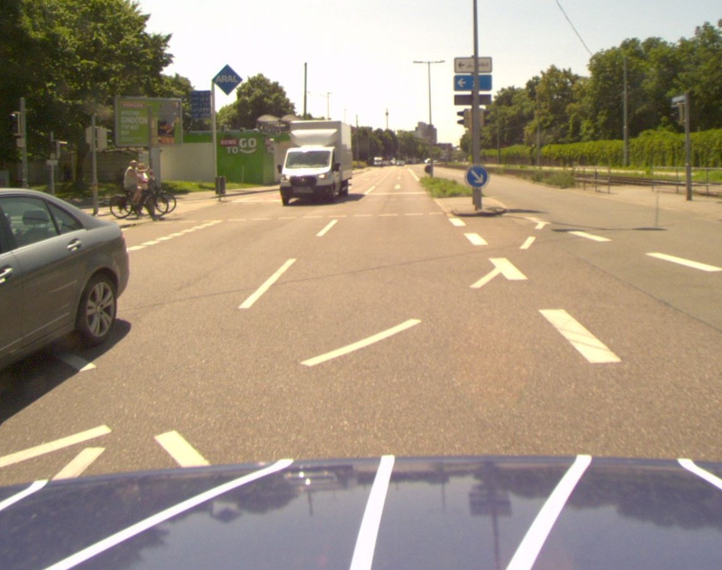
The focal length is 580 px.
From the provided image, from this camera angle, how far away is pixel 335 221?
15848 mm

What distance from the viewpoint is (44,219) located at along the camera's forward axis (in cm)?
491

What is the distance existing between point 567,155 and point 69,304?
7296cm

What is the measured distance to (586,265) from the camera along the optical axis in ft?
28.1

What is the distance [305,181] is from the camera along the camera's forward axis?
68.7 ft

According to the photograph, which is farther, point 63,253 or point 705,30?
point 705,30

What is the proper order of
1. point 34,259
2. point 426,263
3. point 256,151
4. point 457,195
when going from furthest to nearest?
point 256,151, point 457,195, point 426,263, point 34,259

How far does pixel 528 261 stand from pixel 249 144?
34987 millimetres

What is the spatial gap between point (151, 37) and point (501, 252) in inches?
1232

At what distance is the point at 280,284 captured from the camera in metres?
8.18

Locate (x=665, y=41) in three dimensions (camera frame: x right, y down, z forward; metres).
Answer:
(32.79, -25.75, 56.82)

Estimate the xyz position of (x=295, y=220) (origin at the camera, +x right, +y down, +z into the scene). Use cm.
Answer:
(-183, -190, 1665)

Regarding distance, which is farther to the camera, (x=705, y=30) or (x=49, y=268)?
(x=705, y=30)

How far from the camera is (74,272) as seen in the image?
4947 millimetres

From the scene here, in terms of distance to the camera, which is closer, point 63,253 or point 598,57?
point 63,253

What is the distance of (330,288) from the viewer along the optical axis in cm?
778

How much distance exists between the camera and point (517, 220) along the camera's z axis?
48.1 feet

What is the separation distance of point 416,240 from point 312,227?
12.7 ft

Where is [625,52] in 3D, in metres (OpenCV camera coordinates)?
(30.40, -26.28, 60.97)

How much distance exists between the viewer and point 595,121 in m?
64.3

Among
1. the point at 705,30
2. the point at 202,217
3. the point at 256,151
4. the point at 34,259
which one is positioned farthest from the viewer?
the point at 705,30

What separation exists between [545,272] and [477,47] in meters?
9.48

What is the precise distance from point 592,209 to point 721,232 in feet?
18.3
